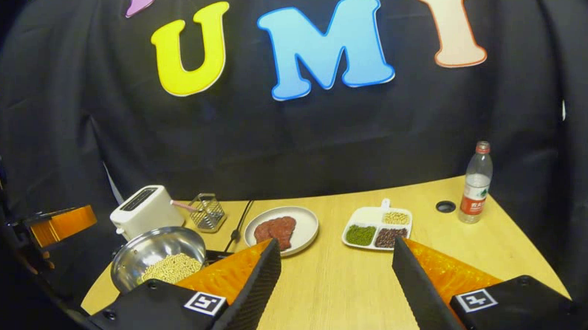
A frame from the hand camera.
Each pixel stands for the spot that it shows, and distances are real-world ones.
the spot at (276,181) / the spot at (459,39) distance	76.6 centimetres
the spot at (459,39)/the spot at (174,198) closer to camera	The spot at (459,39)
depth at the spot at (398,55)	53.1 centimetres
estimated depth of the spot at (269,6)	53.6 centimetres
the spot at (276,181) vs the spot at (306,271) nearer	The spot at (306,271)
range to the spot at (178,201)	89.7 centimetres
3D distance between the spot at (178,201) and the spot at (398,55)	98.5 centimetres
